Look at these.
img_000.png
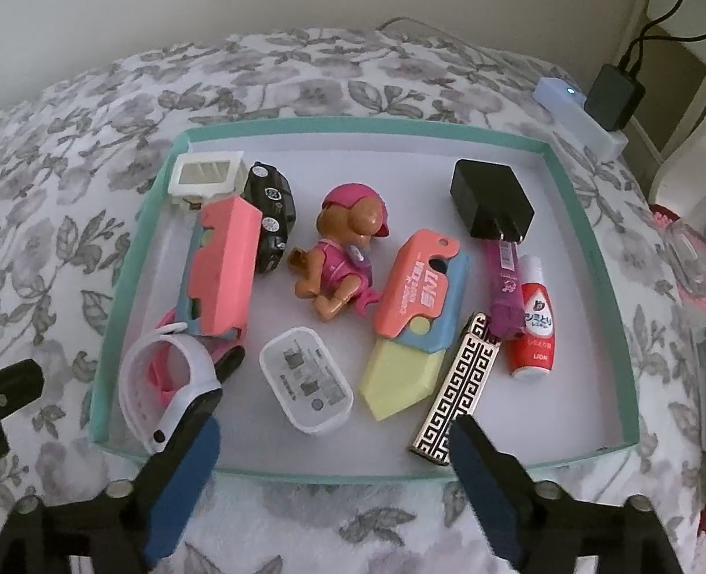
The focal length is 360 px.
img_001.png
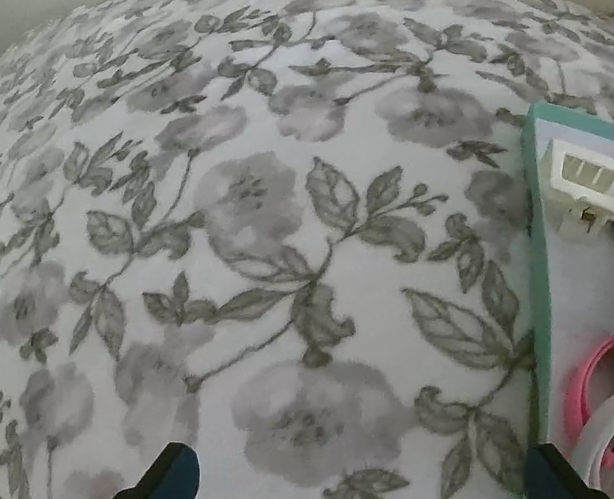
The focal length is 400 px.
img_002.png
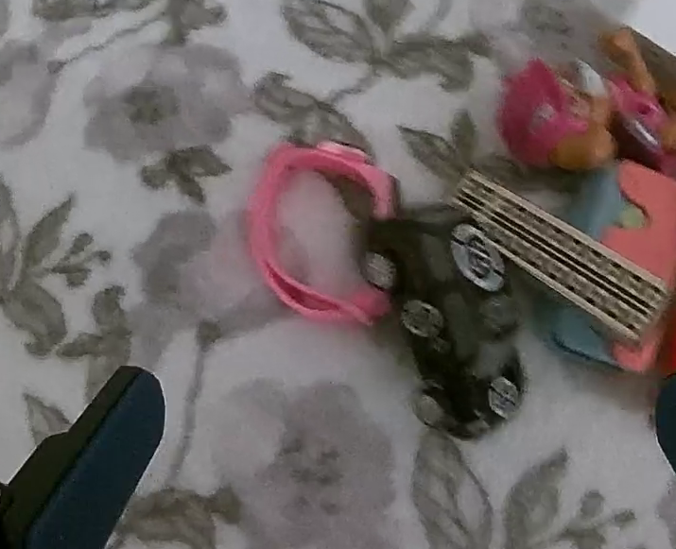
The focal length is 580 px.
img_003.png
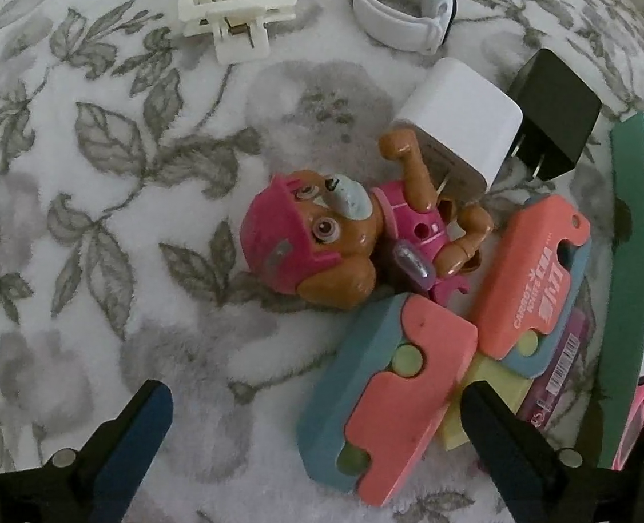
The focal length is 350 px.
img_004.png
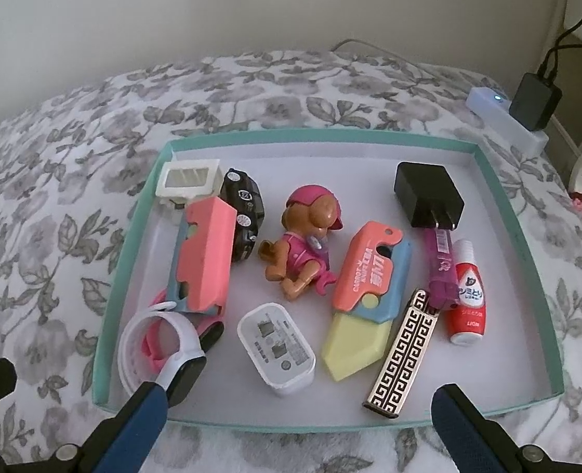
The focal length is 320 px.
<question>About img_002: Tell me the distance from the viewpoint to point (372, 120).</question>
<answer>About 8 inches.</answer>
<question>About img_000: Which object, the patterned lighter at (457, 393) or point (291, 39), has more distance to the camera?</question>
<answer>Point (291, 39).</answer>
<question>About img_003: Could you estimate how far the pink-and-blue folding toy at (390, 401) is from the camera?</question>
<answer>About 4 inches.</answer>
